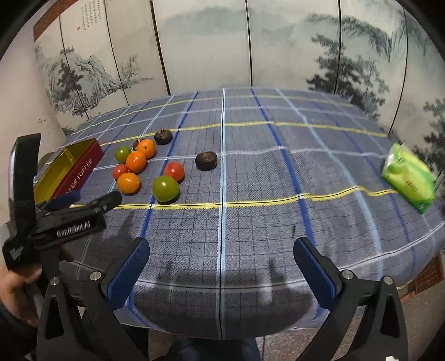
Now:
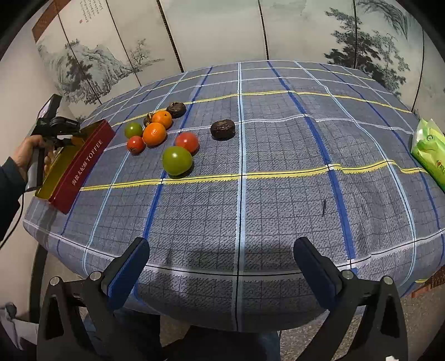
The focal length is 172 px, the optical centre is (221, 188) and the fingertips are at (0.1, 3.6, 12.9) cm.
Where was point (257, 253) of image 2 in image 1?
[235, 270]
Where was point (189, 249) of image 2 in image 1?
[177, 267]
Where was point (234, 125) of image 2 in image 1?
[217, 157]
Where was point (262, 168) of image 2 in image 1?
[240, 197]
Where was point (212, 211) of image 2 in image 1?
[196, 234]
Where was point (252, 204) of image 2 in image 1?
[231, 229]
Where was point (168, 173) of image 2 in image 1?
[157, 199]
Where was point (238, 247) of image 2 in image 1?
[219, 265]
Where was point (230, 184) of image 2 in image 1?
[212, 211]
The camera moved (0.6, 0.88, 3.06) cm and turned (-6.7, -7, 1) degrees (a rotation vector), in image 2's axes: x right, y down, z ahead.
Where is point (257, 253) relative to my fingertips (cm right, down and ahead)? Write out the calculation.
Same point in image 1: (235, 270)
Lens distortion: small
With the camera's turn undone = (235, 270) rotated by (6.7, 7, -1) degrees = (257, 247)
Disparity in y = 247 - 253 = -6 px, too small to triangulate
Depth by eye ≈ 14.2 cm
Right of the camera ≈ 3.2 cm
Down from the camera ≈ 5.8 cm
Offset = (right, down, depth) - fingertips = (3.2, 5.8, 14.2) - (0.1, 3.6, 12.9) = (3.1, 2.2, 1.3) cm
Is that point where the fingertips would close? no
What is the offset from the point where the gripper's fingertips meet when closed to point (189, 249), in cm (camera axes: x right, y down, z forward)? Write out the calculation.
Same point in image 1: (177, 267)
Lens distortion: too large to triangulate
Depth by eye ≈ 15.7 cm
Right of the camera ≈ -3.1 cm
Down from the camera ≈ 5.9 cm
Offset = (right, down, depth) - fingertips = (-3.1, 5.9, 15.7) - (0.1, 3.6, 12.9) = (-3.2, 2.3, 2.8) cm
Is that point where the fingertips would close? no
